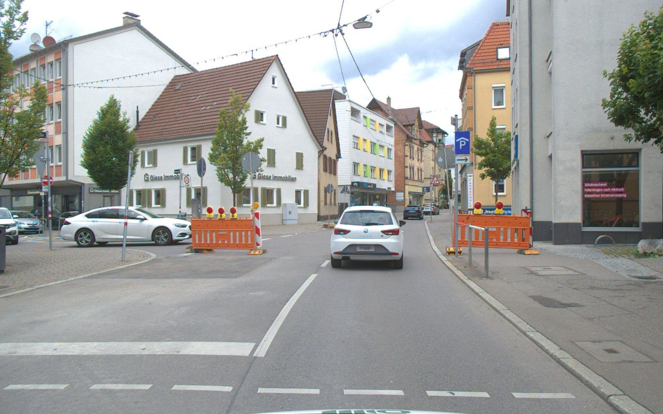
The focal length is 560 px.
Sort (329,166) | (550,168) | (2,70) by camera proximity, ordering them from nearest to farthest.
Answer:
(2,70)
(550,168)
(329,166)

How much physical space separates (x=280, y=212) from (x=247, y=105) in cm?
914

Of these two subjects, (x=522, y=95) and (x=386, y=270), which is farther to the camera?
(x=522, y=95)

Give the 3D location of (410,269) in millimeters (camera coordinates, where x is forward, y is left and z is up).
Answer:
(12978, -1700, -1456)

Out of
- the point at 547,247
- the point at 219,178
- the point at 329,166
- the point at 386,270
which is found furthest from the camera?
the point at 329,166

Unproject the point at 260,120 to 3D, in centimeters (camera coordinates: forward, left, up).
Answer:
(3608, 495, 513)

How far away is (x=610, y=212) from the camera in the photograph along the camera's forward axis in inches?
1034

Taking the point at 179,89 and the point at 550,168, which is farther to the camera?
the point at 179,89

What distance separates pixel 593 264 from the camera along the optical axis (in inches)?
513

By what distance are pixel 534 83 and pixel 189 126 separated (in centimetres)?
2296

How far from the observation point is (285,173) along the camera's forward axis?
38.2 metres

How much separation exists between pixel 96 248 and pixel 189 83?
2389 cm

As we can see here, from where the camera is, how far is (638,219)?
19307mm

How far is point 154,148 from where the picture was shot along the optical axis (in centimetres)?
3707

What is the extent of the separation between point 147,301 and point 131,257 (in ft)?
26.6

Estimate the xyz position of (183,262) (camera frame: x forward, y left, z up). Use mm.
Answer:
(14937, 4097, -1511)

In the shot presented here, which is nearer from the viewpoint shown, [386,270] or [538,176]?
[386,270]

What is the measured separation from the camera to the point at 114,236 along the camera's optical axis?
2066 centimetres

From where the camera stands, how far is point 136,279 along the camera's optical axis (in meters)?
11.4

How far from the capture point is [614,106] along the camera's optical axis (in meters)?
15.9

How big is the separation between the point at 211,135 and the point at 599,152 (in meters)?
22.0

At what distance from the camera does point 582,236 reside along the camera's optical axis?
1882 cm

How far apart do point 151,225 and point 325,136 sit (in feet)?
91.2
